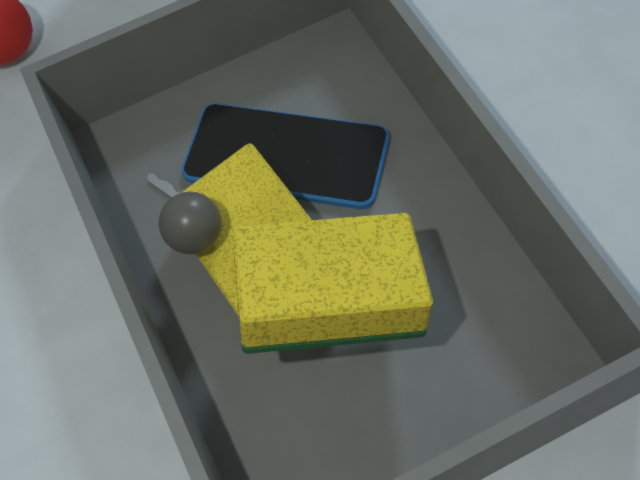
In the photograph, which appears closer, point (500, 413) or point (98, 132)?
point (500, 413)

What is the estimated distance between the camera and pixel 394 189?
611 mm

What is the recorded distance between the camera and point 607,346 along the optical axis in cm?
51.9

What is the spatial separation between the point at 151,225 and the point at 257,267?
0.521 feet

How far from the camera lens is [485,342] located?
1.804 feet

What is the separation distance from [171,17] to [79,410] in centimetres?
28.2

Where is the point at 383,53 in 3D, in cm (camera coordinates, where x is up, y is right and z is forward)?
(14.5, 4.9, 66.7)

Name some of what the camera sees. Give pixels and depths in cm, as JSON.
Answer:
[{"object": "phone", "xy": [295, 152], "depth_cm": 62.4}]

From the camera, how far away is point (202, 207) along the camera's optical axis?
52.9 cm

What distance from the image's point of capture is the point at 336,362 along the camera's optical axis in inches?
21.78

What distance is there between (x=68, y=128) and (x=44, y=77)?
5.9 centimetres

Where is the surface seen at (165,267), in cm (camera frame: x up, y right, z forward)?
(-1.9, -10.8, 59.9)

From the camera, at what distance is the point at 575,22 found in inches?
26.41

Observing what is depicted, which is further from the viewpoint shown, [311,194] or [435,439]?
[311,194]

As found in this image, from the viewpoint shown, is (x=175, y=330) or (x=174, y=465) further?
(x=175, y=330)

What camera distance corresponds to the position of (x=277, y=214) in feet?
1.82

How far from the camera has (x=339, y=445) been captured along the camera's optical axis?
0.53 m

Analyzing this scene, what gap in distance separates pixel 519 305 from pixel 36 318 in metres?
0.33
